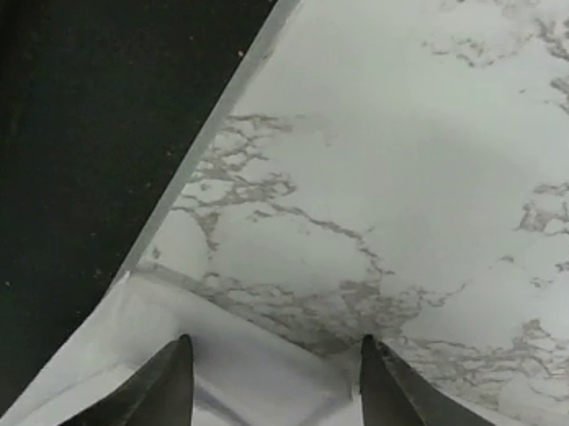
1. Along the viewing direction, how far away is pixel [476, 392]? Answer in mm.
156 millimeters
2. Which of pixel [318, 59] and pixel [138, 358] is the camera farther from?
pixel [138, 358]
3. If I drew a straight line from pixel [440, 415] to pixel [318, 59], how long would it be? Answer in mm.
59 millimeters
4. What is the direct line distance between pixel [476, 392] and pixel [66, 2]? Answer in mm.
125 millimeters
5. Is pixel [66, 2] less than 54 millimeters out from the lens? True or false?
false
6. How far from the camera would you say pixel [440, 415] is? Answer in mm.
95 millimeters
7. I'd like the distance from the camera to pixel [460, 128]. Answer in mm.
111 millimeters
